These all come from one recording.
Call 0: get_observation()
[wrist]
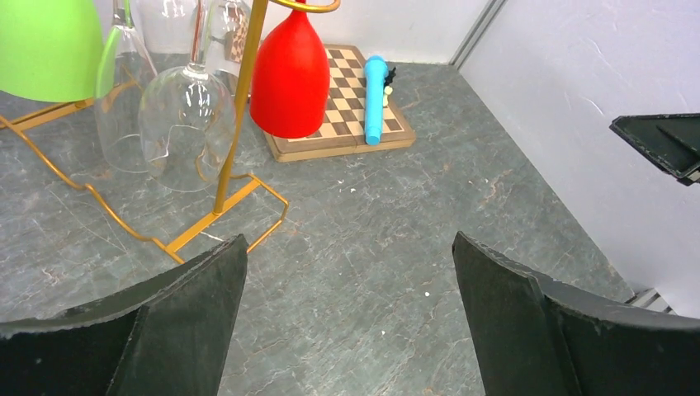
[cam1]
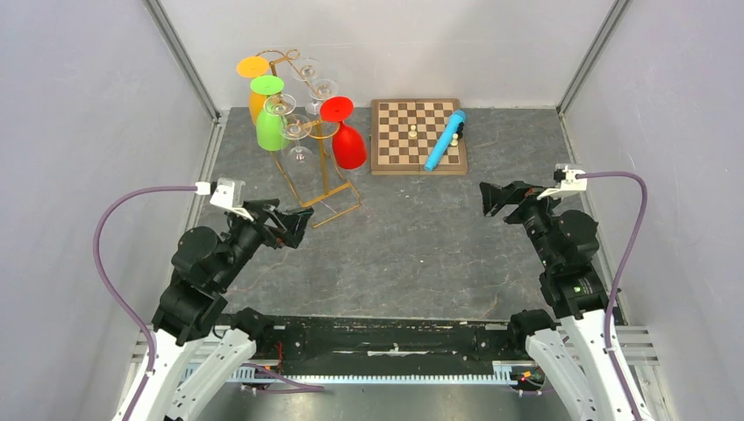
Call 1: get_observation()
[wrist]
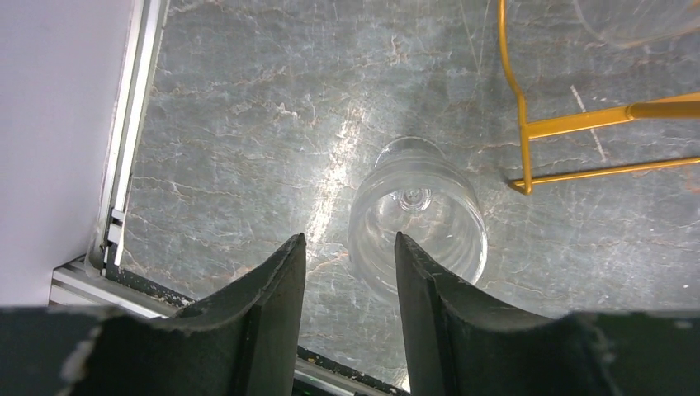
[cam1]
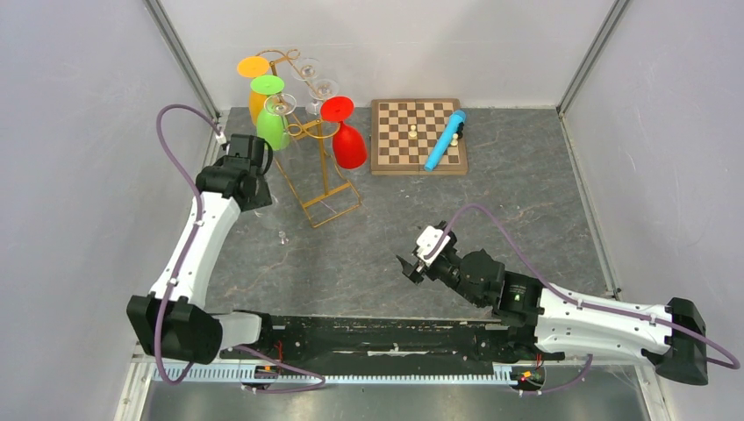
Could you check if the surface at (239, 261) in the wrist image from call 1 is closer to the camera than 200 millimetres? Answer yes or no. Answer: no
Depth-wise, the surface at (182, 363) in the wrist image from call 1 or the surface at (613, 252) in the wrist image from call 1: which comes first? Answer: the surface at (182, 363) in the wrist image from call 1
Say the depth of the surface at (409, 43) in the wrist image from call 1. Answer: 295 millimetres
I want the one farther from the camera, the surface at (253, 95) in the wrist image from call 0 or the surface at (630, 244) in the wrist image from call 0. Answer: the surface at (630, 244) in the wrist image from call 0
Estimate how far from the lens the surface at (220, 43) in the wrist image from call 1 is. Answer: 315 millimetres
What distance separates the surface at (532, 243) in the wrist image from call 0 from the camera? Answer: 685 millimetres
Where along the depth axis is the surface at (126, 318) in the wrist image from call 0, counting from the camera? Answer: 71 millimetres
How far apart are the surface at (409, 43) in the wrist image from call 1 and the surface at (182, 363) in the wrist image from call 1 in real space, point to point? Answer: 298 millimetres
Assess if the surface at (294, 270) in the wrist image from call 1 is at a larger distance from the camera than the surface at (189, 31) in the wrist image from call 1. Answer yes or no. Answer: no
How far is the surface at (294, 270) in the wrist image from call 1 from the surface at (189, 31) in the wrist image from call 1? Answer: 295 millimetres
